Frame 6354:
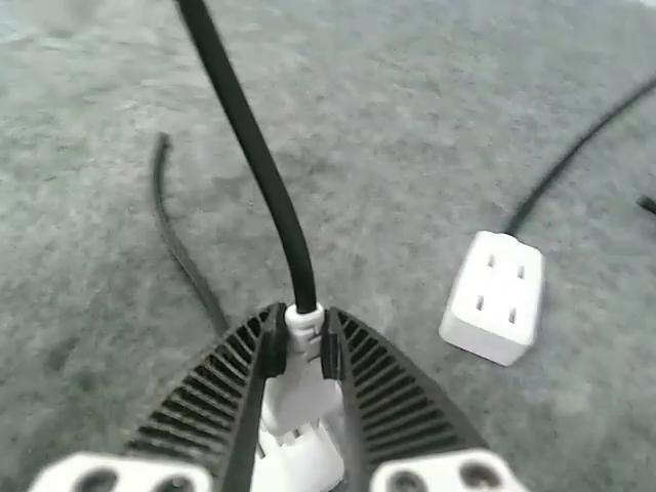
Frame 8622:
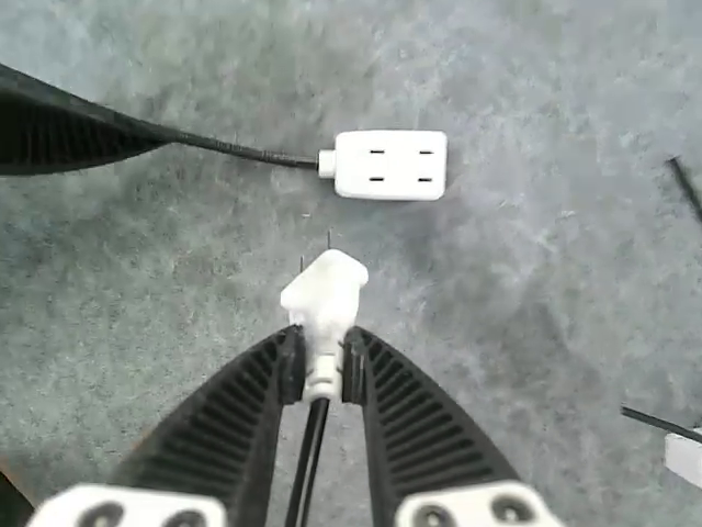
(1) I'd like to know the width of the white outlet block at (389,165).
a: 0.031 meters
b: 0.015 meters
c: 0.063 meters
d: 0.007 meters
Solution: a: 0.031 meters
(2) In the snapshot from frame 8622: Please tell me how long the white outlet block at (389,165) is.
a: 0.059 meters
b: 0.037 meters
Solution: a: 0.059 meters
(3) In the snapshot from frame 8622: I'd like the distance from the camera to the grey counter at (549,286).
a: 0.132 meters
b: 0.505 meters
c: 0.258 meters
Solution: c: 0.258 meters
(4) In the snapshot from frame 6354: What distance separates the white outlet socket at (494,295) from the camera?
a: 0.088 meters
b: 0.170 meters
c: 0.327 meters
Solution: b: 0.170 meters
